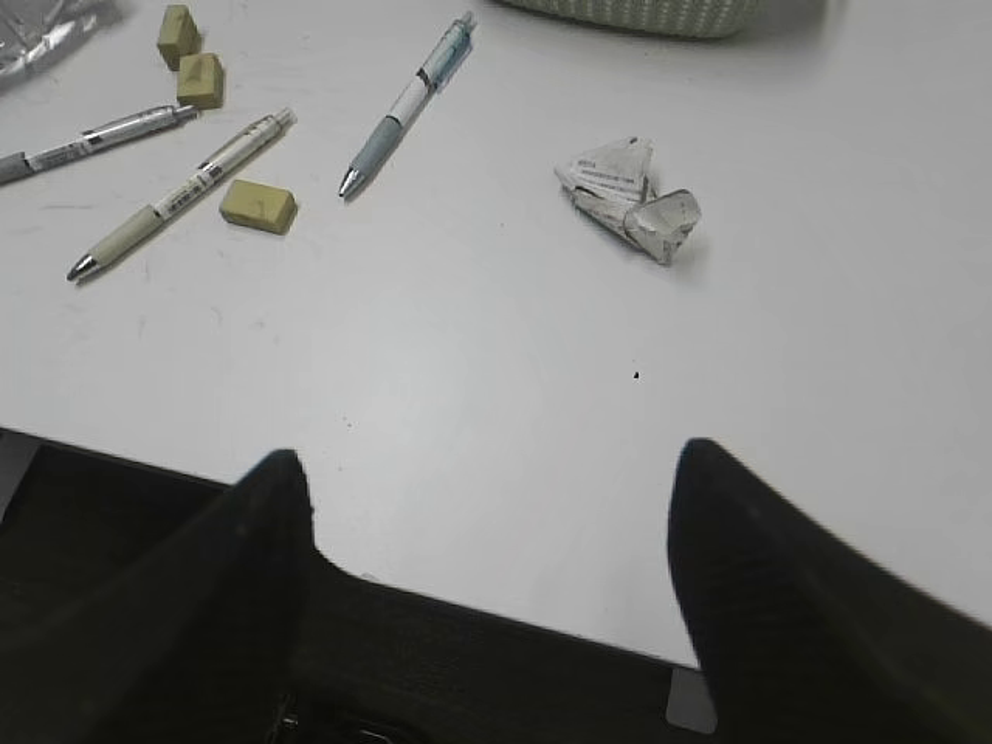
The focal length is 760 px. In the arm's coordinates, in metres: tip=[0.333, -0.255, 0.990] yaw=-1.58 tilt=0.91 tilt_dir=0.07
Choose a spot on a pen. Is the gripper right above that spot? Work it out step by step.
Pen: pixel (152, 217)
Spot straight below the gripper: (550, 706)
Gap right in the picture ≈ -0.188 m
Gap up in the picture ≈ 0.206 m
Picture right, in the arm's axes = (cos(yaw), sin(yaw)) = (cos(-1.58), sin(-1.58)) = (-0.009, -1.000)
Picture up, in the arm's axes = (-sin(yaw), cos(yaw)) = (1.000, -0.009)
Move = gap right · picture right + gap up · picture up = -0.188 · (-0.009, -1.000) + 0.206 · (1.000, -0.009) = (0.208, 0.186) m
New position = tip + move = (0.333, -0.255) + (0.208, 0.186) = (0.541, -0.069) m
Distance to move = √(0.208² + 0.186²) = 0.279 m
Lined up (within 0.02 m)? 0.279 ≥ 0.02, so no
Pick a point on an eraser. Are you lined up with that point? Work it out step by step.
Eraser: pixel (253, 205)
Spot straight below the gripper: (550, 706)
Gap right in the picture ≈ -0.135 m
Gap up in the picture ≈ 0.211 m
Picture right, in the arm's axes = (cos(yaw), sin(yaw)) = (cos(-1.58), sin(-1.58)) = (-0.009, -1.000)
Picture up, in the arm's axes = (-sin(yaw), cos(yaw)) = (1.000, -0.009)
Move = gap right · picture right + gap up · picture up = -0.135 · (-0.009, -1.000) + 0.211 · (1.000, -0.009) = (0.212, 0.133) m
New position = tip + move = (0.333, -0.255) + (0.212, 0.133) = (0.545, -0.122) m
Distance to move = √(0.212² + 0.133²) = 0.250 m
Lined up (within 0.02 m)? 0.250 ≥ 0.02, so no
